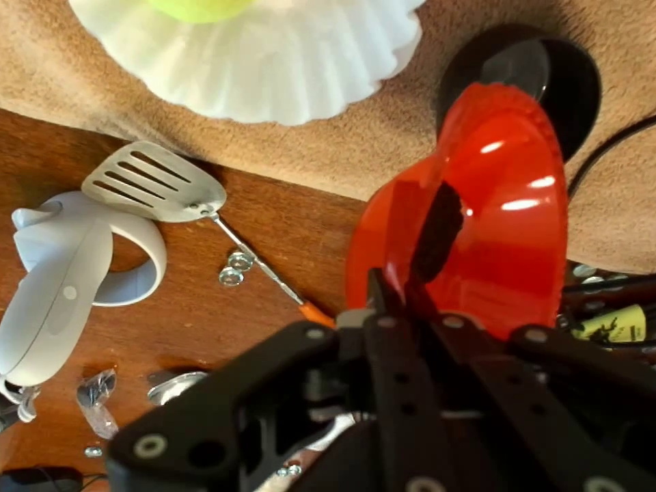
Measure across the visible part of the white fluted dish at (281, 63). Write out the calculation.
True span ≈ 12.8 cm
Edges: (117, 62), (408, 62)
Span in pixels = 408 - 117 = 291 px
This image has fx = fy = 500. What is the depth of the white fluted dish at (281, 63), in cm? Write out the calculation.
Depth = focal length · true span / span in pixels = 500 · 12.8 / 291 = 22.0 cm
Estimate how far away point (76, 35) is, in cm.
25.5
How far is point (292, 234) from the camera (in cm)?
37.7
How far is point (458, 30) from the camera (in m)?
0.26
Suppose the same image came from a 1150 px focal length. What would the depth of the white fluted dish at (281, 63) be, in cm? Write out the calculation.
Depth = focal length · true span / span in pixels = 1150 · 12.8 / 291 = 50.6 cm
